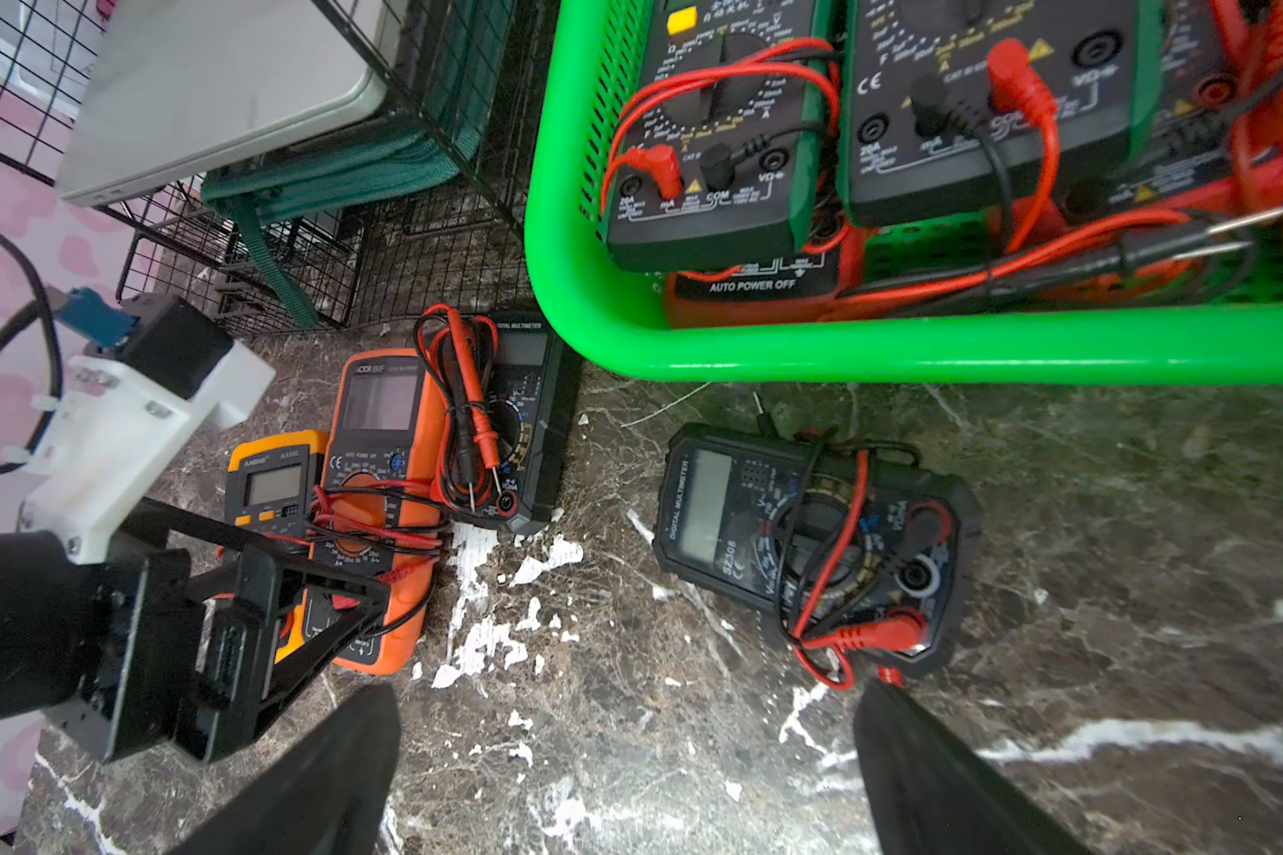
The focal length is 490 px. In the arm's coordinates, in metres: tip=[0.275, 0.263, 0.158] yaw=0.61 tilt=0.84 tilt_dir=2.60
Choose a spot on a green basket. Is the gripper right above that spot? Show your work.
Green basket: pixel (1115, 336)
Going straight down, the gripper lands at: (757, 642)
Offset right in the image ≈ 0.105 m
Offset up in the image ≈ 0.077 m
Image right, in the arm's axes = (cos(yaw), sin(yaw)) = (cos(0.61), sin(0.61)) = (0.820, 0.573)
Image up, in the arm's axes = (-sin(yaw), cos(yaw)) = (-0.573, 0.820)
Move = offset right * image right + offset up * image up = 0.105 * (0.820, 0.573) + 0.077 * (-0.573, 0.820) = (0.042, 0.123) m
Target = tip + move = (0.275, 0.263) + (0.042, 0.123) = (0.317, 0.386) m
Distance to move = sqrt(0.042^2 + 0.123^2) = 0.130 m
Lined up (within 0.02 m)? 0.130 >= 0.02, so no
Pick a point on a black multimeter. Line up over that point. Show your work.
Black multimeter: pixel (733, 493)
Going straight down, the gripper lands at: (757, 642)
Offset right in the image ≈ 0.001 m
Offset up in the image ≈ 0.058 m
Image right, in the arm's axes = (cos(yaw), sin(yaw)) = (cos(0.61), sin(0.61)) = (0.820, 0.573)
Image up, in the arm's axes = (-sin(yaw), cos(yaw)) = (-0.573, 0.820)
Move = offset right * image right + offset up * image up = 0.001 * (0.820, 0.573) + 0.058 * (-0.573, 0.820) = (-0.032, 0.048) m
Target = tip + move = (0.275, 0.263) + (-0.032, 0.048) = (0.243, 0.311) m
Distance to move = sqrt((-0.032)^2 + 0.048^2) = 0.058 m
Lined up already (within 0.02 m)? 0.058 >= 0.02, so no
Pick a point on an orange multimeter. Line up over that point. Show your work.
Orange multimeter: pixel (391, 411)
Going straight down, the gripper lands at: (757, 642)
Offset right in the image ≈ -0.194 m
Offset up in the image ≈ 0.113 m
Image right, in the arm's axes = (cos(yaw), sin(yaw)) = (cos(0.61), sin(0.61)) = (0.820, 0.573)
Image up, in the arm's axes = (-sin(yaw), cos(yaw)) = (-0.573, 0.820)
Move = offset right * image right + offset up * image up = -0.194 * (0.820, 0.573) + 0.113 * (-0.573, 0.820) = (-0.224, -0.019) m
Target = tip + move = (0.275, 0.263) + (-0.224, -0.019) = (0.051, 0.244) m
Distance to move = sqrt((-0.224)^2 + (-0.019)^2) = 0.225 m
Lined up already (within 0.02 m)? 0.225 >= 0.02, so no
